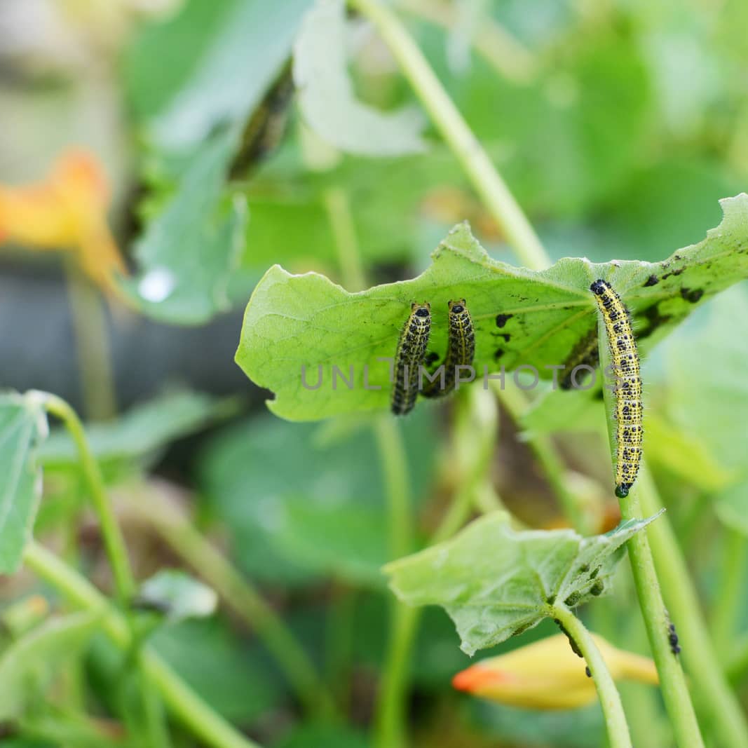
From the camera, how far is the orange flower at pixel [549, 674]?
0.209 m.

From the camera, how far is the green leaf at pixel [496, 303]?
0.191 m.

From the camera, how far is the caterpillar body segment at pixel [622, 385]?
0.187 m.

What does the orange flower at pixel [549, 674] measure across?
0.013 m.

Estimate the physical length of the caterpillar body segment at pixel [622, 385] from the picture.
0.035 m.

